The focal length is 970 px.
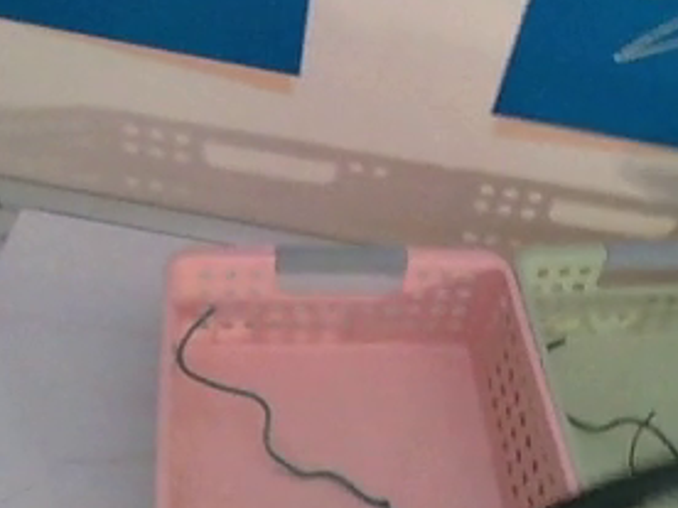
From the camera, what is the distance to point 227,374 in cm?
60.6

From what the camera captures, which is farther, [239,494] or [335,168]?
[335,168]

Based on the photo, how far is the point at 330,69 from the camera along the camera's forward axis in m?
0.606

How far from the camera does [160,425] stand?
1.613ft

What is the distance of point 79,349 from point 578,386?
12.71 inches

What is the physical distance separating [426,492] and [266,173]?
247mm

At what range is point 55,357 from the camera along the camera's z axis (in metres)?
0.604

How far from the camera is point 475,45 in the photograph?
0.578 metres

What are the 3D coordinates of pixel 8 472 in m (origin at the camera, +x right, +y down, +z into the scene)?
(-0.187, 0.124, 0.550)

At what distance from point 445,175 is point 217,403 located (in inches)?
8.56

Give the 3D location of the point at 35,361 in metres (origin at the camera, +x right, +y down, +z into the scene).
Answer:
(-0.187, 0.067, 0.599)

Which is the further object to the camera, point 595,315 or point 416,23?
point 595,315

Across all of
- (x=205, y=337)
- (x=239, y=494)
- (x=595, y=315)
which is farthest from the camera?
(x=595, y=315)

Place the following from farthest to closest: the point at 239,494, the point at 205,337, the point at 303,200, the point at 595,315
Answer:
the point at 303,200 → the point at 595,315 → the point at 205,337 → the point at 239,494

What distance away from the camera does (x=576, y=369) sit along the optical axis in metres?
0.644

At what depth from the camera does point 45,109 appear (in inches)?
26.07

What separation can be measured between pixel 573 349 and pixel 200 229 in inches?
10.93

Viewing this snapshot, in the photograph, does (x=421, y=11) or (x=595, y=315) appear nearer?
(x=421, y=11)

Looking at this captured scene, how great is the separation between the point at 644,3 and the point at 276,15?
21.4cm

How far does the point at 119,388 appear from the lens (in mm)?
595

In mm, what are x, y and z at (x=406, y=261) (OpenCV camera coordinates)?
(41, 5, 587)

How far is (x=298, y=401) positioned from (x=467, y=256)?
0.452ft

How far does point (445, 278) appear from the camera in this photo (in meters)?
0.595
